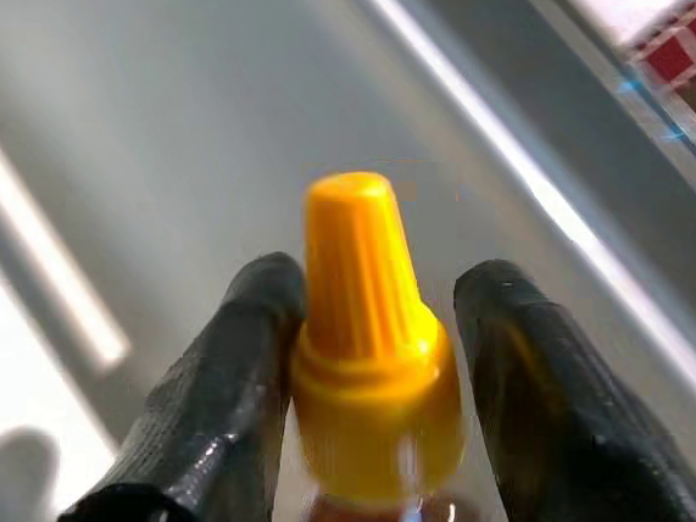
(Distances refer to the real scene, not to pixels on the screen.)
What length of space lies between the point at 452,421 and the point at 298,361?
0.093 feet

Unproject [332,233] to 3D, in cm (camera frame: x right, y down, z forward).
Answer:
(-0.2, -0.4, 7.2)

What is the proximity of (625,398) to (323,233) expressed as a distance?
0.045 m

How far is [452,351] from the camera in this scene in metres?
0.082

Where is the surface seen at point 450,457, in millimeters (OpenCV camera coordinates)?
(18, 34, 85)

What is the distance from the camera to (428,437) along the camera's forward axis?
0.259 ft

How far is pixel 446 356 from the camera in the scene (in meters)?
0.079

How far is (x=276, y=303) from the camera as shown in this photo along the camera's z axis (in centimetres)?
8.2

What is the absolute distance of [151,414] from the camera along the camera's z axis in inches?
2.40

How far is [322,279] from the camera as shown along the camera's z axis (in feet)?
0.241

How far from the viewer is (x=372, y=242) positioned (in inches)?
2.83

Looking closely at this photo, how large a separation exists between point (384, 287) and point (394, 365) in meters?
0.012

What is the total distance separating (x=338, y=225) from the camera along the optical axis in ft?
0.235

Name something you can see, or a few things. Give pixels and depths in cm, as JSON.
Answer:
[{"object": "yellow-capped bottle", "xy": [369, 356], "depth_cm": 7.3}]

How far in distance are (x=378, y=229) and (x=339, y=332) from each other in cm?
1.6
